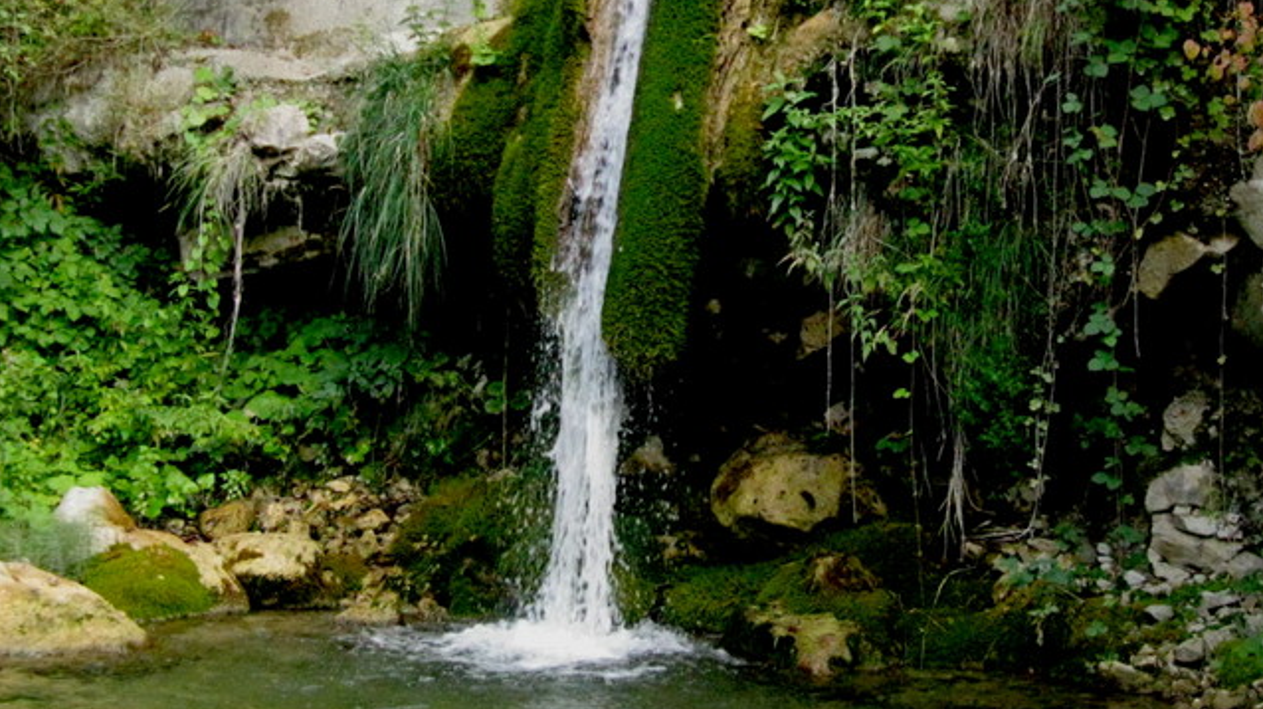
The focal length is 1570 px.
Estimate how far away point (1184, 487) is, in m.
6.12
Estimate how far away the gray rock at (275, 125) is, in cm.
789.1
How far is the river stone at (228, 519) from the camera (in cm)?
735.2
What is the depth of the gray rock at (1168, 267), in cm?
617.2
